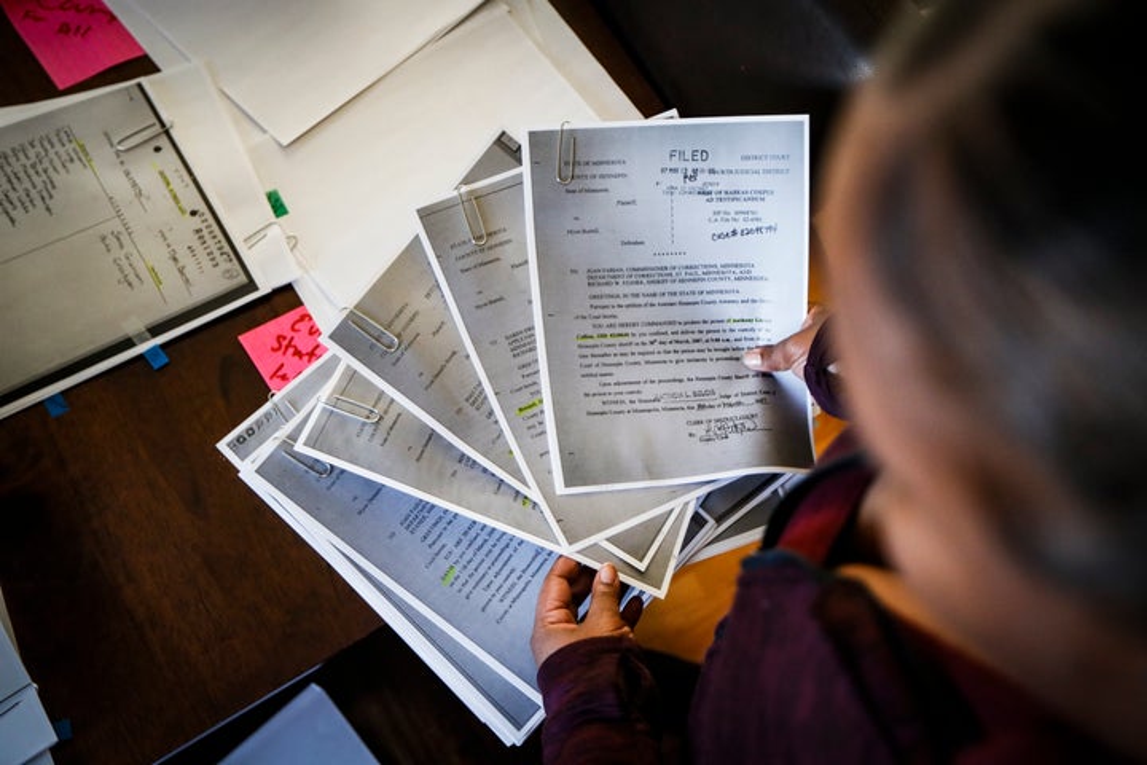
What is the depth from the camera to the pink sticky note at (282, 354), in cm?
71.6
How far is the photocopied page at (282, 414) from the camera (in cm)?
67.8
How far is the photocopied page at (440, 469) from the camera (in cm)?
64.2
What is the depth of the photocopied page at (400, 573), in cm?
66.7
